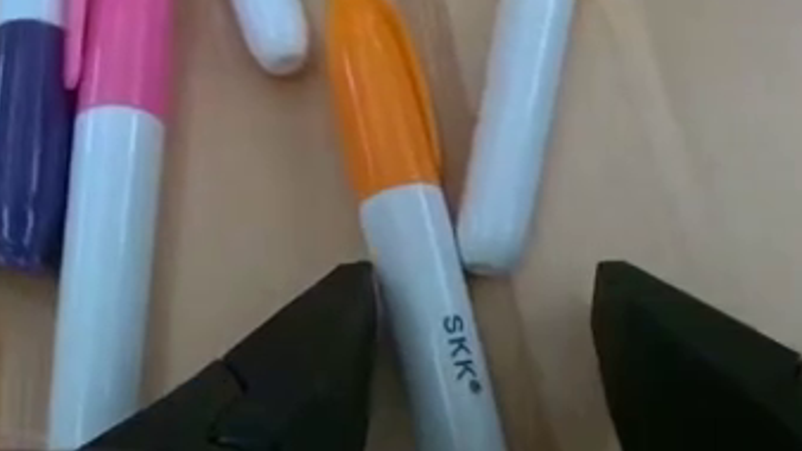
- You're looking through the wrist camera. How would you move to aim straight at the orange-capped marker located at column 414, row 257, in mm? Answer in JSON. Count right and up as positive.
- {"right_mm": -11, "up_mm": 12}
